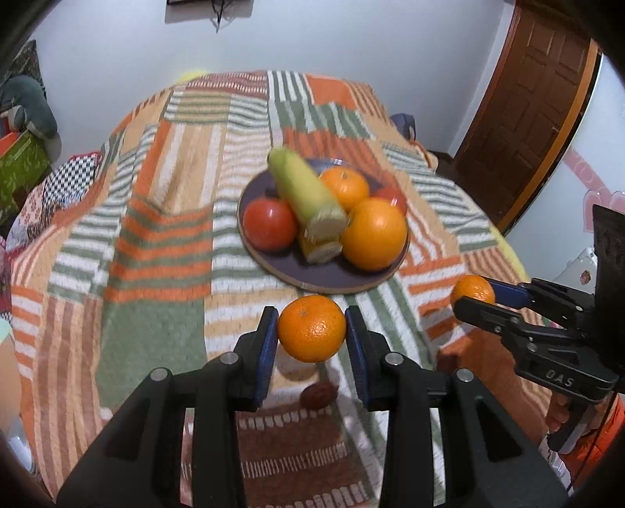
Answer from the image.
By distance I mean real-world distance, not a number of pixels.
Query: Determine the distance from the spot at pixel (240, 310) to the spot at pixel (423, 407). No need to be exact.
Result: roughly 16 centimetres
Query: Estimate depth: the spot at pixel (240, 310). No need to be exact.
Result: roughly 19 centimetres
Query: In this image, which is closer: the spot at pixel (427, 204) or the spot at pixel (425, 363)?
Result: the spot at pixel (425, 363)
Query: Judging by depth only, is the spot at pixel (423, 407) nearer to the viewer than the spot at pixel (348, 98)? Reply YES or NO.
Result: YES
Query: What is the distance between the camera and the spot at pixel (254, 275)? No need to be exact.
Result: roughly 21 centimetres
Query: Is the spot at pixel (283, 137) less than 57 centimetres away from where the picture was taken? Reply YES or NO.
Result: YES
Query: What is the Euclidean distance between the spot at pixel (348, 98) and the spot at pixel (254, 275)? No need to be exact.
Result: roughly 52 centimetres
